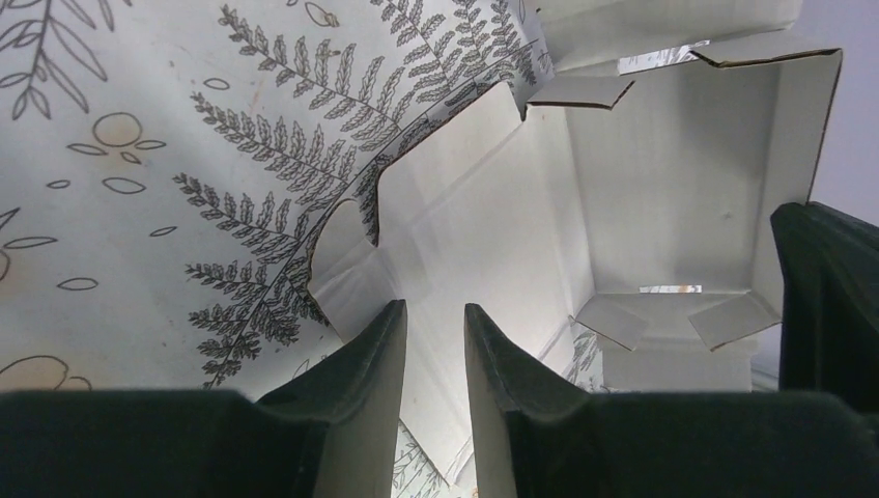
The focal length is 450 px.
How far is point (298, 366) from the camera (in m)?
0.131
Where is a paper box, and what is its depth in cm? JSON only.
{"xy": [593, 201], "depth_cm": 22.0}
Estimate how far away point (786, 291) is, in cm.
16.6
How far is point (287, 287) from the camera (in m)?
0.123
